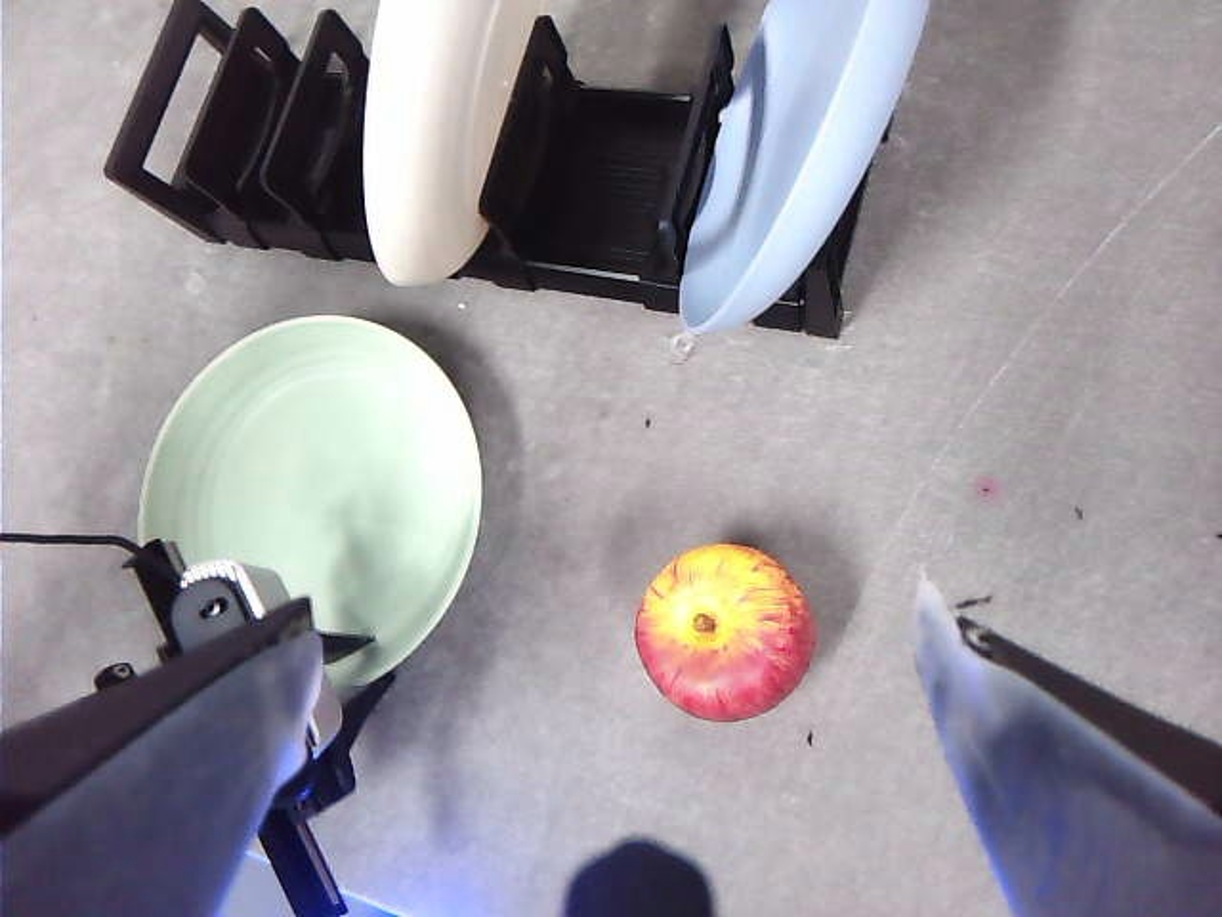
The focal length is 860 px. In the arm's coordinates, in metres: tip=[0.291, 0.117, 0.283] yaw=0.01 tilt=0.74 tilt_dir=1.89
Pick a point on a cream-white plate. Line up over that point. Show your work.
Cream-white plate: pixel (430, 134)
Spot straight below the gripper: (772, 698)
Gap right in the picture ~ -0.104 m
Gap up in the picture ~ 0.196 m
Picture right, in the arm's axes = (cos(yaw), sin(yaw)) = (cos(0.01), sin(0.01)) = (1.000, 0.010)
Picture up, in the arm's axes = (-sin(yaw), cos(yaw)) = (-0.010, 1.000)
Move = gap right * picture right + gap up * picture up = -0.104 * (1.000, 0.010) + 0.196 * (-0.010, 1.000) = (-0.106, 0.195) m
Goal = tip + move = (0.291, 0.117) + (-0.106, 0.195) = (0.185, 0.312) m
Length of the move = sqrt((-0.106)**2 + 0.195**2) = 0.222 m
Lined up before the move (within 0.02 m)? 0.222 >= 0.02, so no
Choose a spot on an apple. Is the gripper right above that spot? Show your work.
Apple: pixel (726, 633)
Spot straight below the gripper: (772, 698)
Gap right in the picture ~ -0.016 m
Gap up in the picture ~ 0.024 m
Picture right, in the arm's axes = (cos(yaw), sin(yaw)) = (cos(0.01), sin(0.01)) = (1.000, 0.010)
Picture up, in the arm's axes = (-sin(yaw), cos(yaw)) = (-0.010, 1.000)
Move = gap right * picture right + gap up * picture up = -0.016 * (1.000, 0.010) + 0.024 * (-0.010, 1.000) = (-0.016, 0.024) m
Goal = tip + move = (0.291, 0.117) + (-0.016, 0.024) = (0.275, 0.141) m
Length of the move = sqrt((-0.016)**2 + 0.024**2) = 0.029 m
Lined up (within 0.02 m)? 0.029 >= 0.02, so no
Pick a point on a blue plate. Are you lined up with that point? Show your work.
Blue plate: pixel (802, 155)
Spot straight below the gripper: (772, 698)
Gap right in the picture ~ 0.029 m
Gap up in the picture ~ 0.161 m
Picture right, in the arm's axes = (cos(yaw), sin(yaw)) = (cos(0.01), sin(0.01)) = (1.000, 0.010)
Picture up, in the arm's axes = (-sin(yaw), cos(yaw)) = (-0.010, 1.000)
Move = gap right * picture right + gap up * picture up = 0.029 * (1.000, 0.010) + 0.161 * (-0.010, 1.000) = (0.027, 0.161) m
Goal = tip + move = (0.291, 0.117) + (0.027, 0.161) = (0.318, 0.278) m
Length of the move = sqrt(0.027**2 + 0.161**2) = 0.163 m
Lined up (within 0.02 m)? 0.163 >= 0.02, so no
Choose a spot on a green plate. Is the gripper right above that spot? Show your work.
Green plate: pixel (308, 480)
Spot straight below the gripper: (772, 698)
Gap right in the picture ~ -0.254 m
Gap up in the picture ~ 0.121 m
Picture right, in the arm's axes = (cos(yaw), sin(yaw)) = (cos(0.01), sin(0.01)) = (1.000, 0.010)
Picture up, in the arm's axes = (-sin(yaw), cos(yaw)) = (-0.010, 1.000)
Move = gap right * picture right + gap up * picture up = -0.254 * (1.000, 0.010) + 0.121 * (-0.010, 1.000) = (-0.255, 0.118) m
Goal = tip + move = (0.291, 0.117) + (-0.255, 0.118) = (0.036, 0.235) m
Length of the move = sqrt((-0.255)**2 + 0.118**2) = 0.281 m
Lined up (within 0.02 m)? 0.281 >= 0.02, so no
